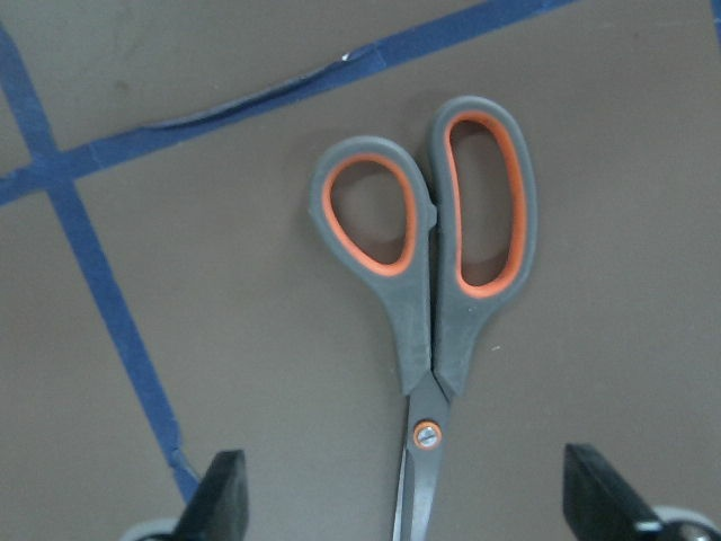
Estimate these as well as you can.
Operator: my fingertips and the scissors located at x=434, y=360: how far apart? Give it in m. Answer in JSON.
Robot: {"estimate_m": 0.042}
